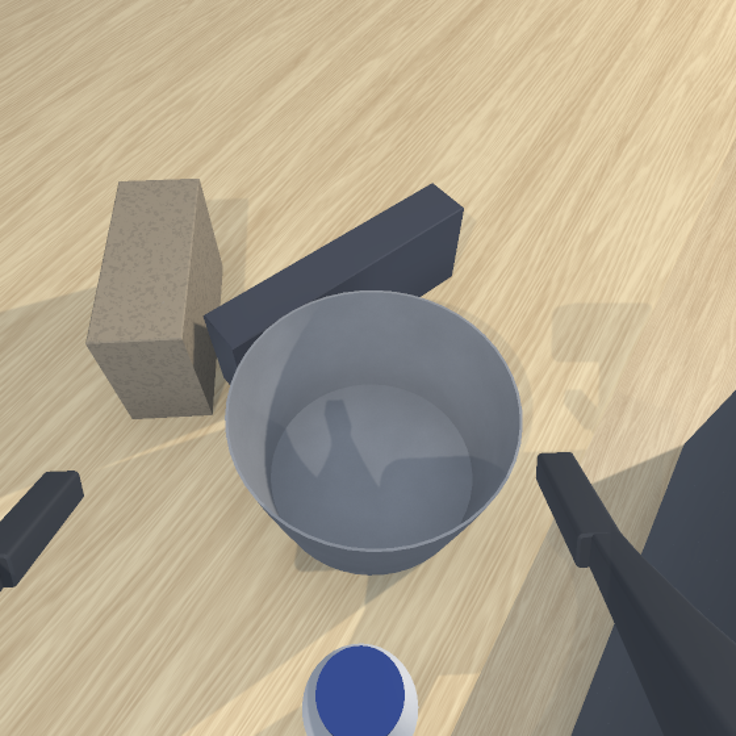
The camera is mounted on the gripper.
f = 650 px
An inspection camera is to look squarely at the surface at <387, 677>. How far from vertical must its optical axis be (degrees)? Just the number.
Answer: 0
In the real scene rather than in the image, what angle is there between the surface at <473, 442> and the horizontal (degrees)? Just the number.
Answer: 81
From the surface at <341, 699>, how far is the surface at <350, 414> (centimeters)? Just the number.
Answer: 21.6
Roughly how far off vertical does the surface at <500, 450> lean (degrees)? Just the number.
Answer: 8
